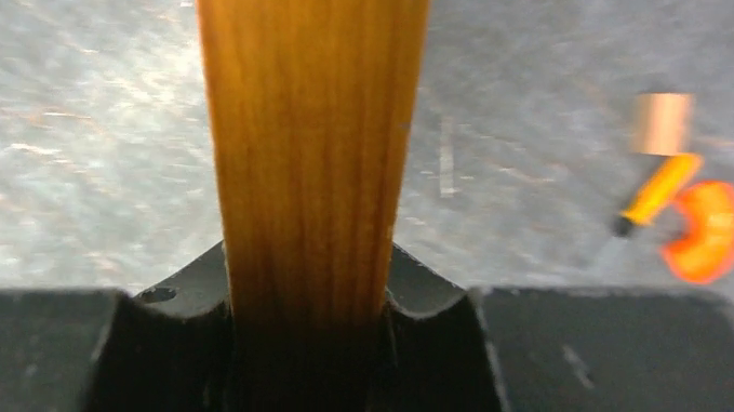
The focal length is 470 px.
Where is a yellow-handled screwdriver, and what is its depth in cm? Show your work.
Pixel: (677, 171)
Endpoints: (618, 235), (692, 153)
Size in the image = sqrt((692 - 618)^2 + (235 - 153)^2) = 110 px
Physical size ≈ 9.0 cm
Distance = focal length * physical size / size in the image = 470 * 9.0 / 110 = 38.5 cm
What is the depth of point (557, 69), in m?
0.399
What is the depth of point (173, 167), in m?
0.399
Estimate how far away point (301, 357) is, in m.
0.073
